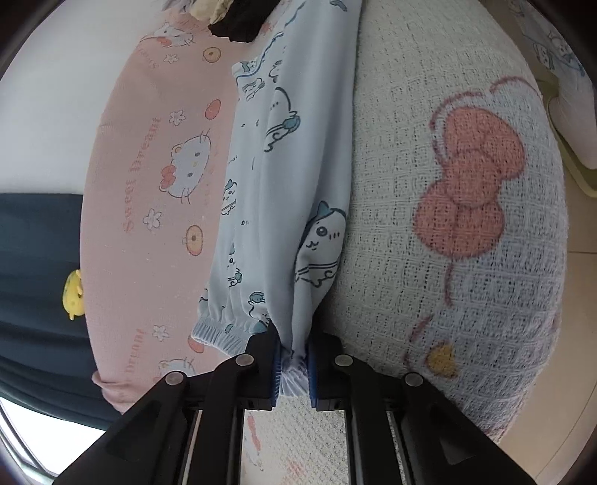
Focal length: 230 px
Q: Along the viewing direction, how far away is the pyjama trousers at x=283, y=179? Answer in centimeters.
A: It's 9.2 cm away.
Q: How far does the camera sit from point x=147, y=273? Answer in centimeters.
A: Roughly 48.0 cm.
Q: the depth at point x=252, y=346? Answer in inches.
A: About 3.5 in.
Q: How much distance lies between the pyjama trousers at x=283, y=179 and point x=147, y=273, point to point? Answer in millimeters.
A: Best guess: 531 mm.
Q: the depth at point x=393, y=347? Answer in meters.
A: It's 0.075 m away.
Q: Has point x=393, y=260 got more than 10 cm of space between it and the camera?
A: no
